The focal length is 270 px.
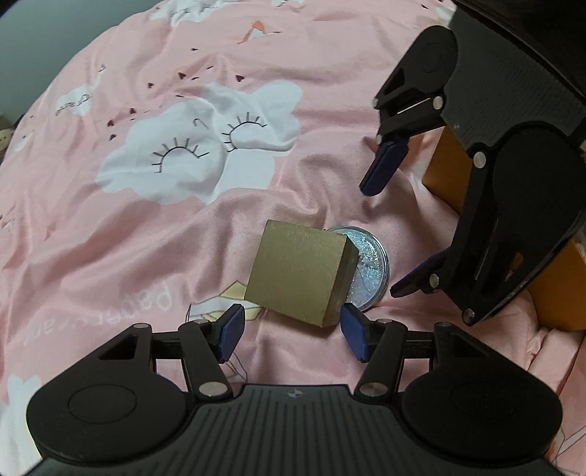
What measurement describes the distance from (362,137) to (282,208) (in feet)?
0.284

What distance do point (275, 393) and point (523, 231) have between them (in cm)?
9.5

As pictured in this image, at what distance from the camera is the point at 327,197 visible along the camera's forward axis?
214mm

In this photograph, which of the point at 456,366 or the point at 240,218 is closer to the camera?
the point at 456,366

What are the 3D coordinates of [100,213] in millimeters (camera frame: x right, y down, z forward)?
(-167, -23, 198)

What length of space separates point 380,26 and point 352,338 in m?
0.335

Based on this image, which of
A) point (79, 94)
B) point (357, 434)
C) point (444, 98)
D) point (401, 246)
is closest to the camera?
point (357, 434)

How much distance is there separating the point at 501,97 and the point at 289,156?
7.53 inches

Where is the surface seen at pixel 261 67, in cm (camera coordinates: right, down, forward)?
(-3.4, -20.5, 27.6)

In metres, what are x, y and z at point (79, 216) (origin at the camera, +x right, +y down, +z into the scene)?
(-0.204, -0.022, 0.204)

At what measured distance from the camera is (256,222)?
20.4 cm

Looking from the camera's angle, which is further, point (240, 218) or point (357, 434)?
point (240, 218)

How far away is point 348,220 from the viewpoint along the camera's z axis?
0.213 meters

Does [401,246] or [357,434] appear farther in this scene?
[401,246]

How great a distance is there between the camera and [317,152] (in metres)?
0.214

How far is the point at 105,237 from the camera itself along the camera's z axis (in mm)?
193

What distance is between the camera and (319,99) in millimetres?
244

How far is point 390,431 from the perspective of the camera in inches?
1.68

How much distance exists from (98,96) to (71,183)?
0.231 metres

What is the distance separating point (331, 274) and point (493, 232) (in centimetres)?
9.2

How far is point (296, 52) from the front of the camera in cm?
26.5

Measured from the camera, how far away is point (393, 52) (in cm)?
22.9

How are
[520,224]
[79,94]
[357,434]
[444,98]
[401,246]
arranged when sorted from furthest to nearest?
[79,94]
[401,246]
[444,98]
[520,224]
[357,434]
